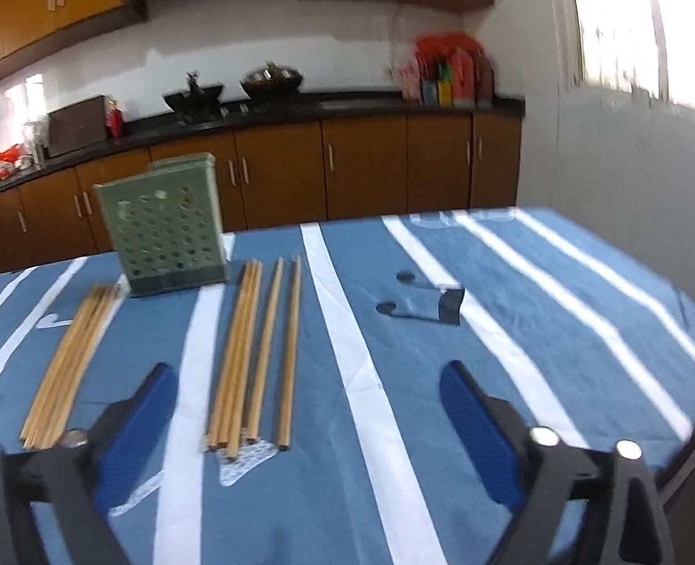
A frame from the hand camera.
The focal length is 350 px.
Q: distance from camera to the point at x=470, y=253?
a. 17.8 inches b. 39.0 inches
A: a
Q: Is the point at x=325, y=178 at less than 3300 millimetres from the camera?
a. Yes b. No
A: a
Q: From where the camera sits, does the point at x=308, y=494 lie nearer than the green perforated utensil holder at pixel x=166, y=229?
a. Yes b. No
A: a
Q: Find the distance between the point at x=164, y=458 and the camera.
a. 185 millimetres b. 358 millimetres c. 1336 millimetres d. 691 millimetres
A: a
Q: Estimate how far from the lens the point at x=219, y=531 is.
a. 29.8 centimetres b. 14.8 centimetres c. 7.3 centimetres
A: b
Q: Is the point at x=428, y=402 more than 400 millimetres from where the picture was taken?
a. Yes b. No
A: b
